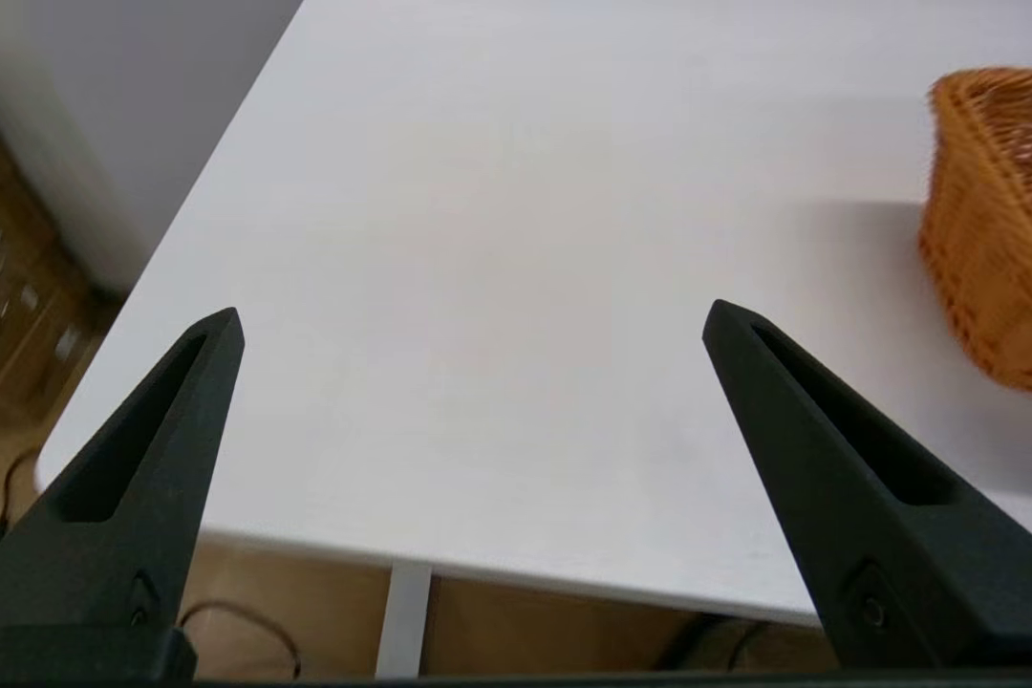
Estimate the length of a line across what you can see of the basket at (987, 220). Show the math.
Actual size ≈ 17.0 cm
Edges: (978, 69), (978, 367)
Apparent size = 367 − 69 = 298 px
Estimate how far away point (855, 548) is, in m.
0.079
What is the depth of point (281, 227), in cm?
41.3
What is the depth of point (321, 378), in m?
0.343
